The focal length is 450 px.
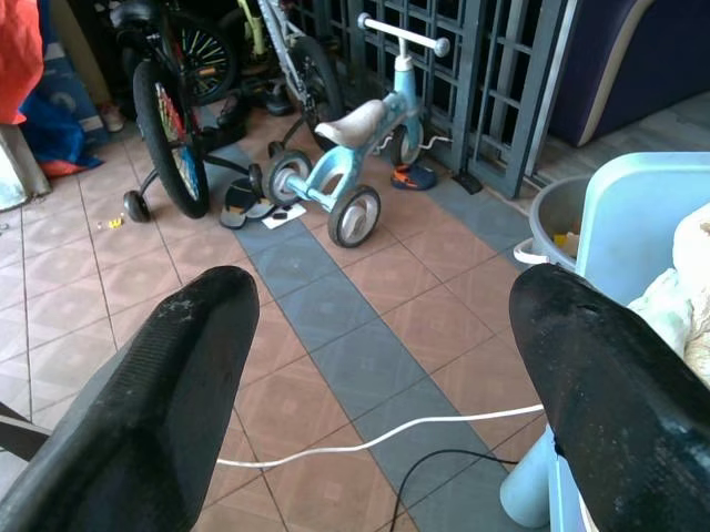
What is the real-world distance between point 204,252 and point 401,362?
25.30 inches

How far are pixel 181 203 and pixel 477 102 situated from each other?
2.890ft

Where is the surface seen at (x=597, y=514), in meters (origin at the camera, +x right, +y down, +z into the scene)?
(0.039, 0.040, 0.073)

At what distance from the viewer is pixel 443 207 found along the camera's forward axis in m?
1.339

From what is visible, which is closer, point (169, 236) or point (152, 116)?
point (152, 116)

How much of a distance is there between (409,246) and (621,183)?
870 millimetres

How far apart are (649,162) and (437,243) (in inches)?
34.31

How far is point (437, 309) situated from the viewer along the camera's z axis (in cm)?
108.9

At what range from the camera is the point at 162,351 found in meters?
0.065

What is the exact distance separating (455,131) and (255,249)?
69.2cm

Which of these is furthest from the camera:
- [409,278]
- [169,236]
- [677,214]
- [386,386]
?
[169,236]

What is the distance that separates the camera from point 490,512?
31.23 inches

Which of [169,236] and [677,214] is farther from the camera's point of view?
[169,236]

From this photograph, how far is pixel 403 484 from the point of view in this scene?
83.5 cm

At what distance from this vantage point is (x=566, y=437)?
80 millimetres

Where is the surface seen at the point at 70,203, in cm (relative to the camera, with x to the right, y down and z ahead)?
(-94.0, -20.5, 145.9)

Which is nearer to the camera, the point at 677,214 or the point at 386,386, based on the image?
the point at 677,214

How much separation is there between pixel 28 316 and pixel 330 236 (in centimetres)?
79.6

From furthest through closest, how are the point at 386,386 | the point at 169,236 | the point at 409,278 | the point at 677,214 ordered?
1. the point at 169,236
2. the point at 409,278
3. the point at 386,386
4. the point at 677,214

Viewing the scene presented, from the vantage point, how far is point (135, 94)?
1.093 meters

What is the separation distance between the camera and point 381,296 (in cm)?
113.0

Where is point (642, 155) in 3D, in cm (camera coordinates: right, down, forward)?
(24.0, -9.3, 37.7)

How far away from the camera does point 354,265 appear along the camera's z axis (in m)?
1.206
